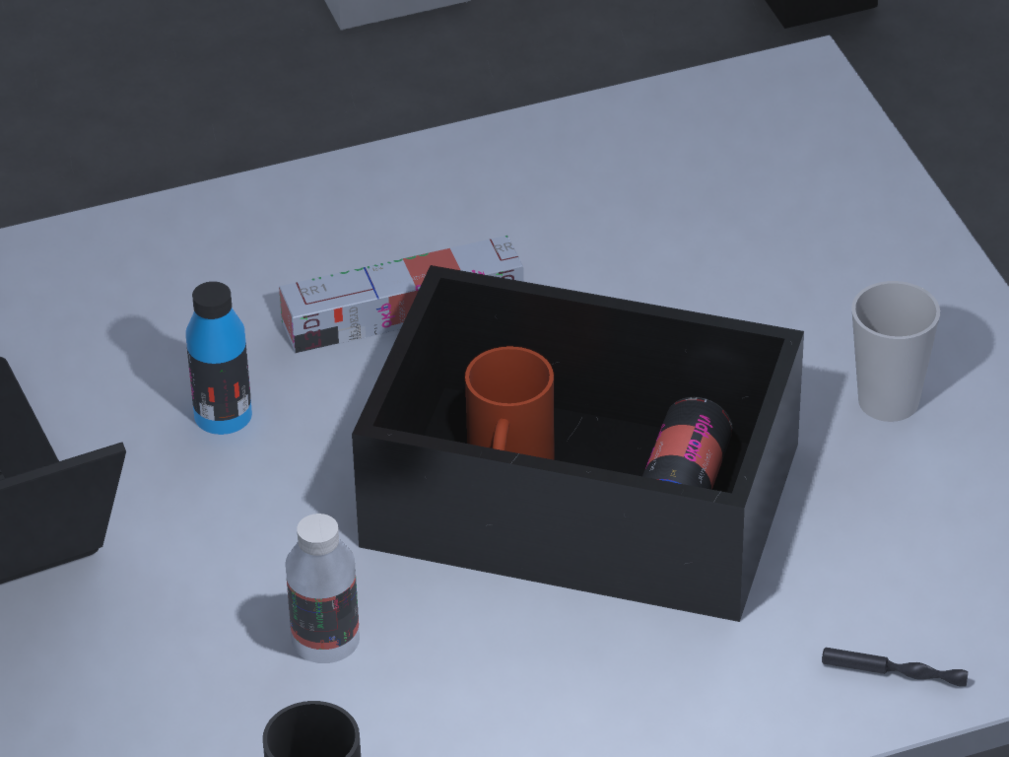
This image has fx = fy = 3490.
Distance of the bottle at <218, 362> relative to the box at <379, 293>?
Around 18 centimetres.

how far away is point <659, 426> from the camera in this shot
Around 277 centimetres.

Range to the box at <379, 293>?
Around 284 centimetres.

Point <838, 655> and point <659, 426>: distance?
Around 29 centimetres.

How far from point <19, 382> is point <797, 356>?
Around 64 centimetres.

